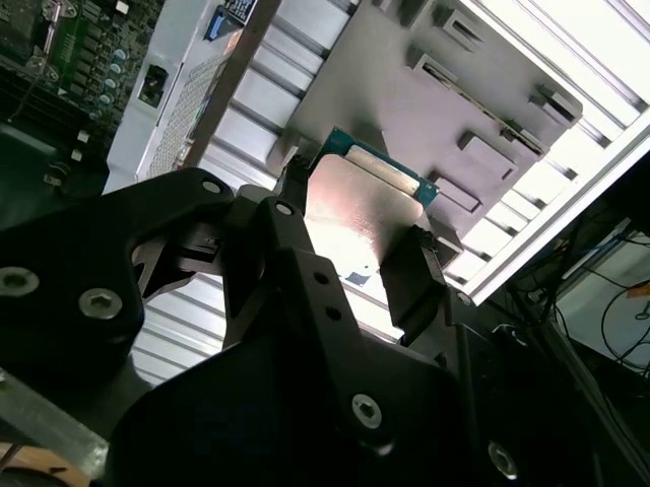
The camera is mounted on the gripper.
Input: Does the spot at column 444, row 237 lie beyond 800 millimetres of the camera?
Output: Nope
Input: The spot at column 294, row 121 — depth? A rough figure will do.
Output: 367 millimetres
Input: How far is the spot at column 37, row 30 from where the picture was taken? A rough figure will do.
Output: 313 millimetres
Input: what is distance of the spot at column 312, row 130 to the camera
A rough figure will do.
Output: 371 millimetres
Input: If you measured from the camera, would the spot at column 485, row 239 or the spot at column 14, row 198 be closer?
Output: The spot at column 14, row 198
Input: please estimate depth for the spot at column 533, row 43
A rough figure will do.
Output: 333 millimetres
